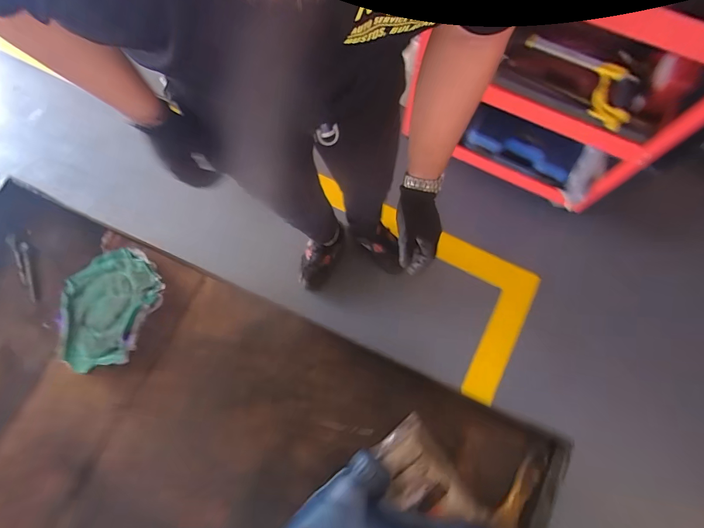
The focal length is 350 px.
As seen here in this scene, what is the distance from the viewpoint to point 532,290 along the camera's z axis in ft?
4.242

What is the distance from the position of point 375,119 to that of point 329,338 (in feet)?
2.926

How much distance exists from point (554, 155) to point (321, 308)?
3.186 ft

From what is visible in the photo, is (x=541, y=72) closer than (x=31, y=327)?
No

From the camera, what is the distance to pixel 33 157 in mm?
1422

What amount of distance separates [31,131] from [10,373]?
1.504 m

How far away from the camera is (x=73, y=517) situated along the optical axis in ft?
1.336

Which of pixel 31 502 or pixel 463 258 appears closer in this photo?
pixel 31 502

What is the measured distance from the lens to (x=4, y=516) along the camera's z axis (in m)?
0.406

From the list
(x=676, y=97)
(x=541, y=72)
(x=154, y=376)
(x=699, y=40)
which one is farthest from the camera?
(x=541, y=72)

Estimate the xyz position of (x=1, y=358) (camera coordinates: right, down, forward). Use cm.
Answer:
(-46.5, 12.6, 47.0)

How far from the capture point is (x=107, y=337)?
1.430 feet

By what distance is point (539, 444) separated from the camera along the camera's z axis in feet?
1.317

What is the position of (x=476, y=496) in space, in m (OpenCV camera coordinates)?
(0.140, 0.261, 0.398)

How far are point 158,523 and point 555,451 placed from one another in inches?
18.01

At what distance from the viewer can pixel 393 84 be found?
1.095 metres

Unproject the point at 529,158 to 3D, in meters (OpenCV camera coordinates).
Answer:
(0.625, -0.371, 1.246)

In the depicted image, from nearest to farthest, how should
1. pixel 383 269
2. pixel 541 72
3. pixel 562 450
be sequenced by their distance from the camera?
1. pixel 562 450
2. pixel 541 72
3. pixel 383 269

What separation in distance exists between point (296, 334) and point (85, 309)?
0.279 m

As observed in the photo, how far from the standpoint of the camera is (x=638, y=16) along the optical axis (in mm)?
905

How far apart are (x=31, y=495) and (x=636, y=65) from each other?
1564 millimetres

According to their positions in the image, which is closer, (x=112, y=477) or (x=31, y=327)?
(x=112, y=477)

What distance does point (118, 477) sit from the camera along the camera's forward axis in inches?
16.45
